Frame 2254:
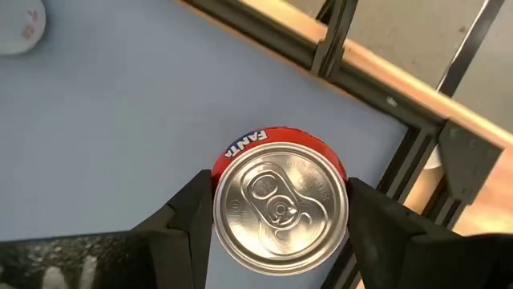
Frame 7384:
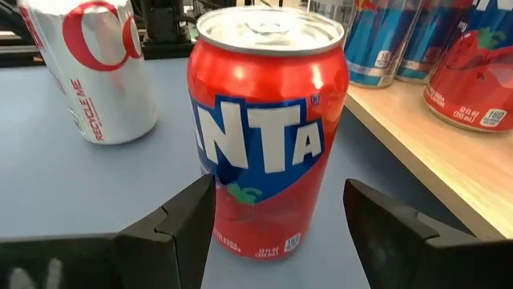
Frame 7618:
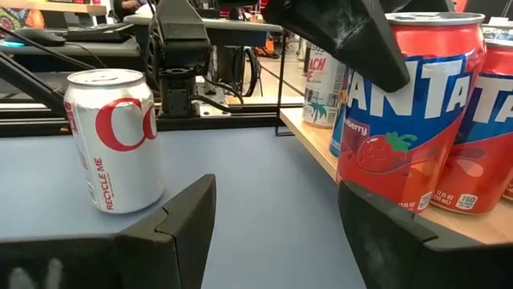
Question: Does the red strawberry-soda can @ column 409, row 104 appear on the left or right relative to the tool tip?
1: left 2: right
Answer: 2

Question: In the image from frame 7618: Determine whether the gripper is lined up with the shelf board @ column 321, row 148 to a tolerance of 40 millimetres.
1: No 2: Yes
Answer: 1

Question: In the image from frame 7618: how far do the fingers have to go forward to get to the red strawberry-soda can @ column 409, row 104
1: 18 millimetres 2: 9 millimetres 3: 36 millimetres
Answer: 3

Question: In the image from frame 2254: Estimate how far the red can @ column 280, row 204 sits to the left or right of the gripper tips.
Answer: 3 millimetres to the left

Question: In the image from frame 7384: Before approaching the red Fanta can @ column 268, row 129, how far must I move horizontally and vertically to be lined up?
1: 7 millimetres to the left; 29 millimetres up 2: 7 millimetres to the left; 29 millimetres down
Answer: 1

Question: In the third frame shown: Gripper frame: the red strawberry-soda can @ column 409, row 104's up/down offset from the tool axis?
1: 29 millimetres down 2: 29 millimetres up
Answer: 2

